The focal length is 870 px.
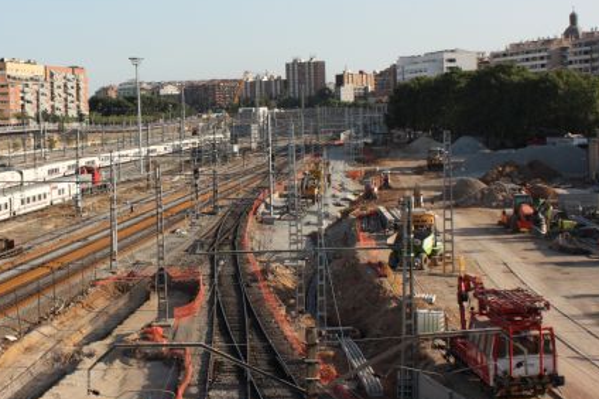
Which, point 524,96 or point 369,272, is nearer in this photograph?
point 369,272

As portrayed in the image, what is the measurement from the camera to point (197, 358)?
83.2 feet

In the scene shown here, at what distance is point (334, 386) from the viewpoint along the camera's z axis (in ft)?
74.9

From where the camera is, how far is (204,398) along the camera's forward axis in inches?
859

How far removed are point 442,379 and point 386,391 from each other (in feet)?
4.46

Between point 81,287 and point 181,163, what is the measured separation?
46.7 m

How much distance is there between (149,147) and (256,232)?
28686mm

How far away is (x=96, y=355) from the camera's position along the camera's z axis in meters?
24.4

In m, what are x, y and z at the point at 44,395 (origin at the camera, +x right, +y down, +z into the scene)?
(-6.28, 4.85, 20.98)

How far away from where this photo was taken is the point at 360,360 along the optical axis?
23.9 m

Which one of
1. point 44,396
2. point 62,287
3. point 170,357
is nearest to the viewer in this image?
point 44,396

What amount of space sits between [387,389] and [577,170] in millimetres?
52484

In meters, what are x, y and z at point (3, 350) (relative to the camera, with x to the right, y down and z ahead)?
(-8.51, 4.38, 24.27)

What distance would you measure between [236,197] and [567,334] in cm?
3850

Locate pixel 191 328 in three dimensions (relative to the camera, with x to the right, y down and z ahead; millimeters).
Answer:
(-3609, 4282, 28757)

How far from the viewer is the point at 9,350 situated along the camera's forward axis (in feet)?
80.0

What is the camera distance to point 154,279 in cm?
3314

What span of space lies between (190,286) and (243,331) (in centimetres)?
609

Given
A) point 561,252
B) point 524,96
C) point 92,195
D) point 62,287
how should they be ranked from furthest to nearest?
point 524,96 → point 92,195 → point 561,252 → point 62,287

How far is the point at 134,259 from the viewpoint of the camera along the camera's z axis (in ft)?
129

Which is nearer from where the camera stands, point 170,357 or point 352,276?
point 170,357

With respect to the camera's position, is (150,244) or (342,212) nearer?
(150,244)

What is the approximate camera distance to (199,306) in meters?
31.7
